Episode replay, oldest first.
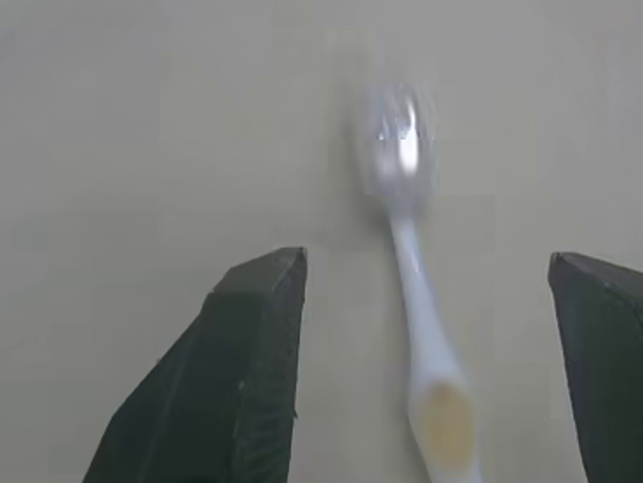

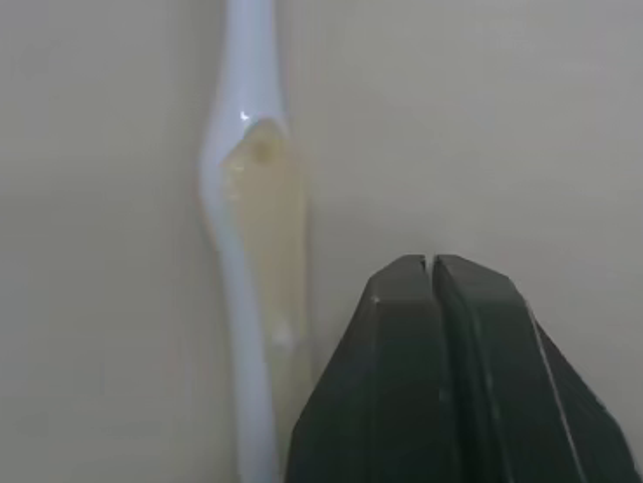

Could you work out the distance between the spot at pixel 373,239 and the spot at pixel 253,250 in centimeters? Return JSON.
{"answer_cm": 1.7}
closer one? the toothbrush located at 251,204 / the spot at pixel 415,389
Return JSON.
{"answer": "spot at pixel 415,389"}
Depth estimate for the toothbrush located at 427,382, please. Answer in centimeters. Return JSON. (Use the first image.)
{"answer_cm": 12.9}
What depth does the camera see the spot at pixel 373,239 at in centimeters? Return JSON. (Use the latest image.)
{"answer_cm": 10.0}
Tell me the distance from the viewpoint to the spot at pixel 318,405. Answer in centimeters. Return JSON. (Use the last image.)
{"answer_cm": 6.5}
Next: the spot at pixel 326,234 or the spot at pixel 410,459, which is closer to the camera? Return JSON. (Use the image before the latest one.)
{"answer": "spot at pixel 410,459"}
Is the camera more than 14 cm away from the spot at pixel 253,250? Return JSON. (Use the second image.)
{"answer": false}
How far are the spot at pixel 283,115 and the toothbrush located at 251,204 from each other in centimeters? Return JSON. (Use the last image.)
{"answer_cm": 1.5}
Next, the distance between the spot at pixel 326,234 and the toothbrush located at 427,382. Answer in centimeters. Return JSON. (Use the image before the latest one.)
{"answer_cm": 3.9}
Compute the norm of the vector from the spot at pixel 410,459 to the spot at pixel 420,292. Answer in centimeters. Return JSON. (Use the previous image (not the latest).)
{"answer_cm": 3.3}
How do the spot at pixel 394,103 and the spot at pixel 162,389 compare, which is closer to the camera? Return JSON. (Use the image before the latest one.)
{"answer": "spot at pixel 162,389"}
